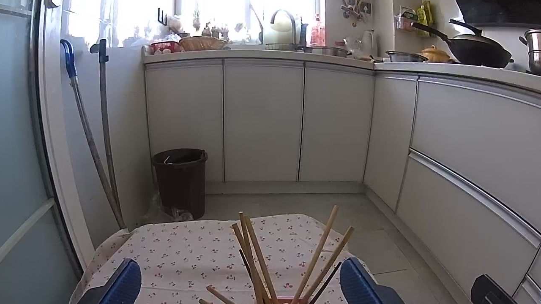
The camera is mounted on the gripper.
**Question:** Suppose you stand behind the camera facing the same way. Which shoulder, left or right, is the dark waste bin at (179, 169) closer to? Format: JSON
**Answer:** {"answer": "left"}

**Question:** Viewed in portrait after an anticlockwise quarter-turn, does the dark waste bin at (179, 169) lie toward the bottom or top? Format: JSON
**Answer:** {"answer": "bottom"}

